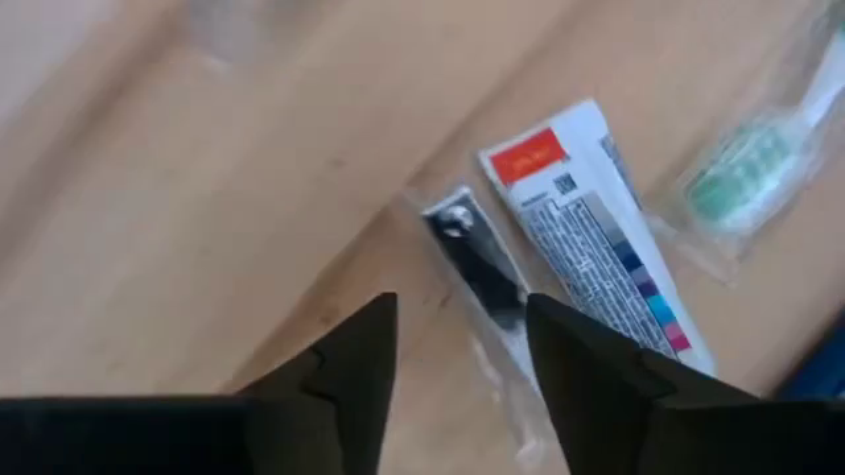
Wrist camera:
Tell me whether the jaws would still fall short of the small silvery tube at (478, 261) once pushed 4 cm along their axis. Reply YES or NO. NO
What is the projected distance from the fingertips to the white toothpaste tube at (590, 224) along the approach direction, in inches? 0.6 in
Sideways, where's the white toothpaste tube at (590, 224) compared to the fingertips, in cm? 3.5 cm right
